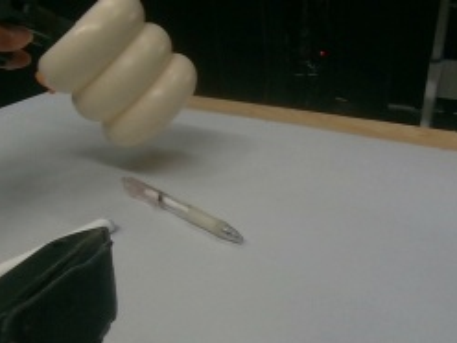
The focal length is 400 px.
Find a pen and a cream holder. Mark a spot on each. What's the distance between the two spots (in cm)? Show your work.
Pen: at (140, 189), depth ≈ 34.2 cm
Cream holder: at (113, 63), depth ≈ 32.4 cm
Gap in the image plane ≈ 10.2 cm
Depth gap = 34.2 - 32.4 = 1.8 cm
Distance = √(gap in the image plane² + depth gap²) = √(10.2² + 1.8²) = 10.4 cm
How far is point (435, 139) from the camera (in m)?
0.44
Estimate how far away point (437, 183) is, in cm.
33.5
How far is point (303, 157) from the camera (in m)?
0.39
